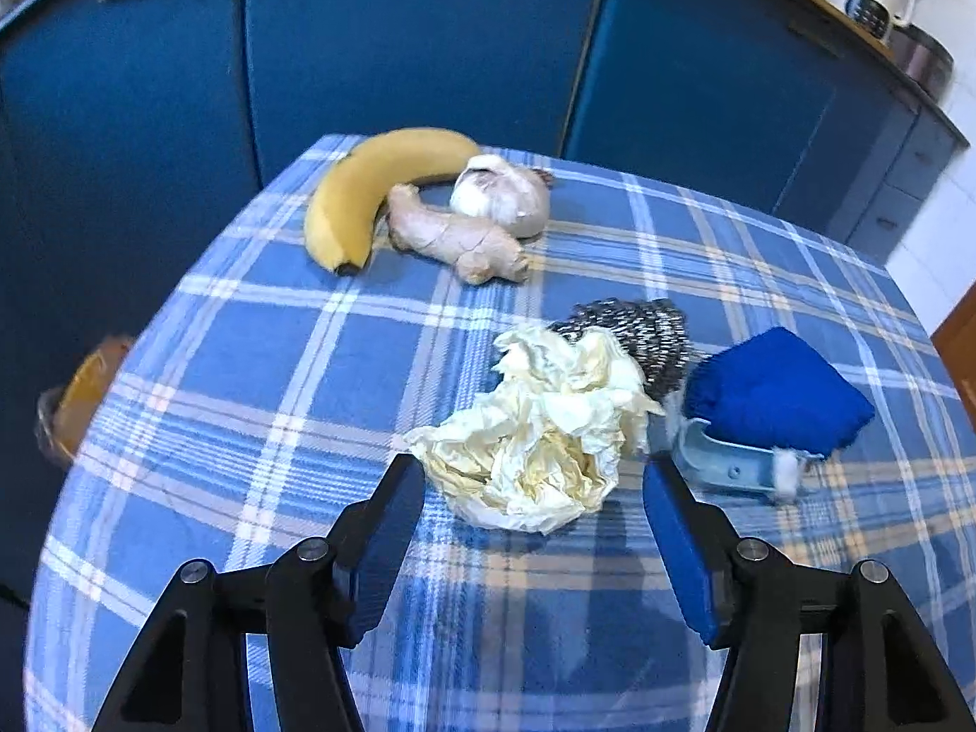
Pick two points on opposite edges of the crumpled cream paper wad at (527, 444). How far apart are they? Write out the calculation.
Physical span ~ 6.9 cm
Edge pixels: (459, 517), (621, 346)
Apparent span = sqrt((621 - 459)**2 + (517 - 346)**2) = 236 px
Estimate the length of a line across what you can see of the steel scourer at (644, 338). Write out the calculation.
Physical span ~ 4.2 cm
Edge pixels: (590, 302), (686, 366)
Apparent span = sqrt((686 - 590)**2 + (366 - 302)**2) = 115 px
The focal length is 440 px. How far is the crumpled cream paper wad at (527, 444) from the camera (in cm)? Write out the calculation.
Depth = focal length * physical span / apparent span = 440 * 6.9 / 236 = 12.9 cm
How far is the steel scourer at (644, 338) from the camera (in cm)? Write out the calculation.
Depth = focal length * physical span / apparent span = 440 * 4.2 / 115 = 16.1 cm
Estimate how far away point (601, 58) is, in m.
0.43
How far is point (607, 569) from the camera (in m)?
0.13
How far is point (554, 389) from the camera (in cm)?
12.6
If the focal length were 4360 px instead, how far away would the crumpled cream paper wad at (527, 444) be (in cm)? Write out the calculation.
Depth = focal length * physical span / apparent span = 4360 * 6.9 / 236 = 127.5 cm
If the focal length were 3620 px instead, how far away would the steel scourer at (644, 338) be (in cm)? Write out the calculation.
Depth = focal length * physical span / apparent span = 3620 * 4.2 / 115 = 132.2 cm
